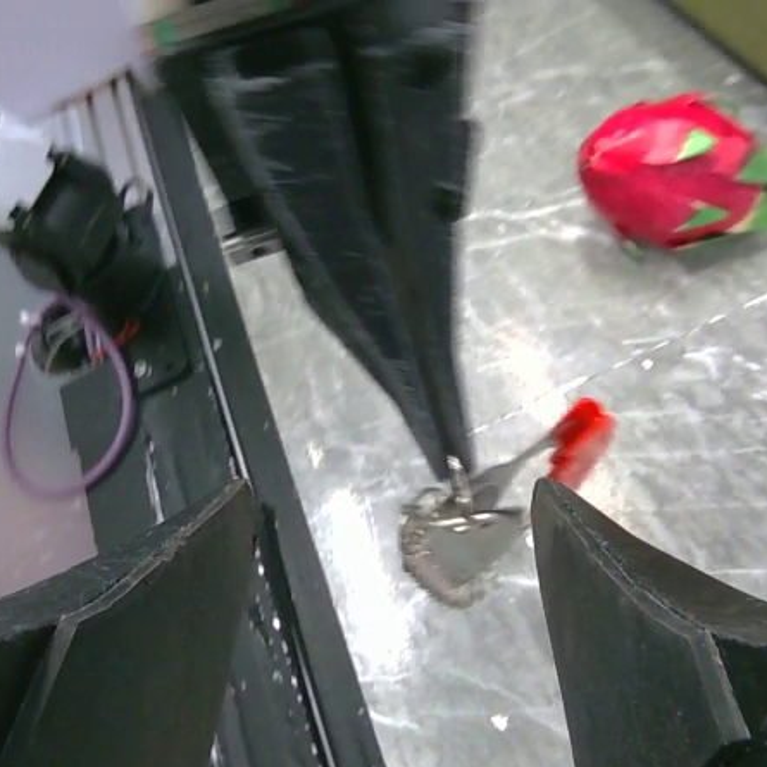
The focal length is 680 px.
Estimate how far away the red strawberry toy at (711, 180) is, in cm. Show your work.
Actual span: about 8.9 cm
Endpoints: (697, 95), (720, 236)
Span in the image = sqrt((720 - 697)^2 + (236 - 95)^2) = 143 px
Distance = focal length * actual span / span in the image = 680 * 8.9 / 143 = 42.3 cm
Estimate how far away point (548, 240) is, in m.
0.511
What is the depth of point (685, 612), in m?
0.076
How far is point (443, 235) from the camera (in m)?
0.164
